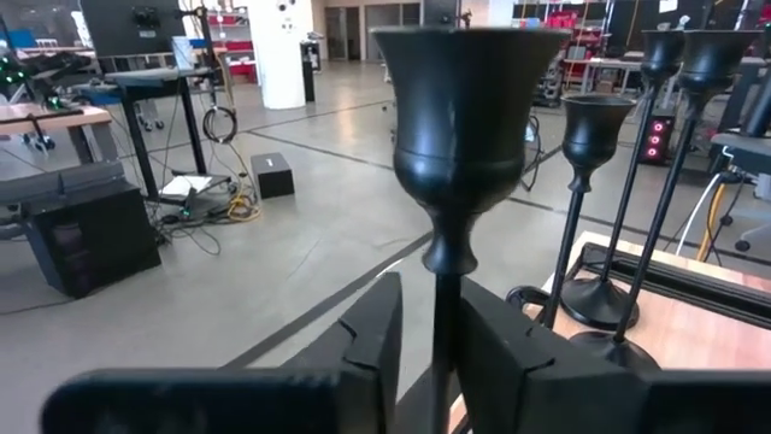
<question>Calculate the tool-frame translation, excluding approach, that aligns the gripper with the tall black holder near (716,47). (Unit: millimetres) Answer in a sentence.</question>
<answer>In the gripper frame, pointing the fingers straight at the tall black holder near (716,47) calls for a shift of 153mm to the right and 71mm up.</answer>
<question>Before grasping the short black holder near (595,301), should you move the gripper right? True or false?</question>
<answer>true</answer>
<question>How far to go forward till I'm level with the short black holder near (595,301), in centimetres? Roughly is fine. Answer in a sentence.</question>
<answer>The forward distance from the fingertips along the gripper's pointing direction to the short black holder near (595,301) is 20cm.</answer>
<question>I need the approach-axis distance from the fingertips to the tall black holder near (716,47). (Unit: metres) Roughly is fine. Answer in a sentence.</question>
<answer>Counting only the direction the gripper points, the tall black holder near (716,47) is ahead of the jaw tips by 0.12m.</answer>
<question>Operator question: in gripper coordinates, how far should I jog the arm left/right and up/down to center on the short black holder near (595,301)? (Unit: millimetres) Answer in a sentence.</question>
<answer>To center the short black holder near (595,301) on the tool axis, the gripper moves 173mm to the right and 131mm down.</answer>
